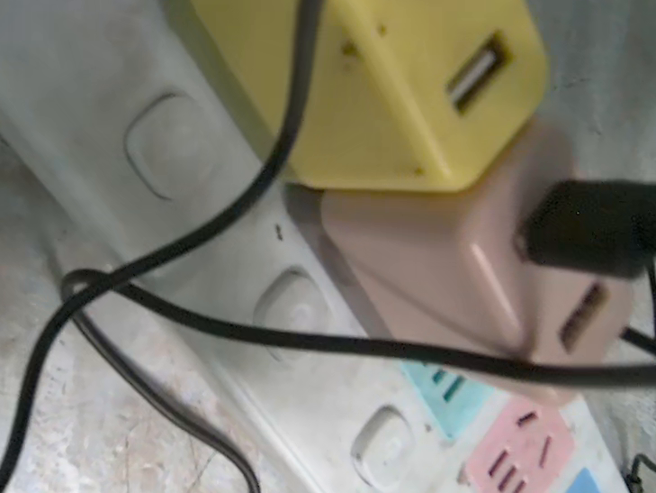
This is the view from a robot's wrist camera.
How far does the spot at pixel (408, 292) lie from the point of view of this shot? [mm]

106

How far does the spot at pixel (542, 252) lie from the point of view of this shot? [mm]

89

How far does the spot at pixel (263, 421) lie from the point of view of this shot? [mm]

128

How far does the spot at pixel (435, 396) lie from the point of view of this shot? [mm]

158

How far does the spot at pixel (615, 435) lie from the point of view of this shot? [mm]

271

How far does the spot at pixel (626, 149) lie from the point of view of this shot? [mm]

247

